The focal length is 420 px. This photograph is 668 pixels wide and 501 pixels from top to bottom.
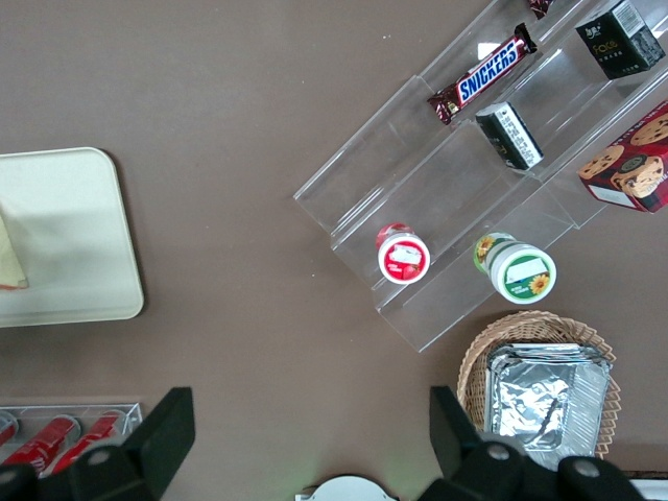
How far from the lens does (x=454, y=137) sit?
1.850 feet

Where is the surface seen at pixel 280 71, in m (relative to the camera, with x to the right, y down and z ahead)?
(-0.079, -0.232, 0.546)

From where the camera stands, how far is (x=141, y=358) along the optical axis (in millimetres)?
667

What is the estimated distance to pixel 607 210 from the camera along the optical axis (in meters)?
0.588

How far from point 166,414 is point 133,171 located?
54.8cm

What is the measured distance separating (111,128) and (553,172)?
0.590 metres

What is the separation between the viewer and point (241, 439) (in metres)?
0.701

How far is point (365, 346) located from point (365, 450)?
19.4cm

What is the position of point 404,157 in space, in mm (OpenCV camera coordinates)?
(89, -125, 572)

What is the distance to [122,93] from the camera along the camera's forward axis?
0.560m

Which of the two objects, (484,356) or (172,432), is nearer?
(172,432)

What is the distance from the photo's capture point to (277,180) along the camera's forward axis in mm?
586

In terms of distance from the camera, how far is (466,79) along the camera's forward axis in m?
0.462

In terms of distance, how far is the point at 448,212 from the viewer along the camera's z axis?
0.598m

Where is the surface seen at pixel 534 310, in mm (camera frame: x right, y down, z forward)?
(288, 94, 616)

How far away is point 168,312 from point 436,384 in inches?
17.22

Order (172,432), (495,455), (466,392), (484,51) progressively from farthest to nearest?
(466,392) → (484,51) → (172,432) → (495,455)

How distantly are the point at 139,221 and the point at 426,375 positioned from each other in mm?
497

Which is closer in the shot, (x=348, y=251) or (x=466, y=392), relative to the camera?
(x=348, y=251)

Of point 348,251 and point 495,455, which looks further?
point 348,251

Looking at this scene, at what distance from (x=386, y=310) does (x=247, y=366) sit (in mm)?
242

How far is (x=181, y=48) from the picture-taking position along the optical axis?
21.33 inches

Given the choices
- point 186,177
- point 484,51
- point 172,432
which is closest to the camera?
point 172,432
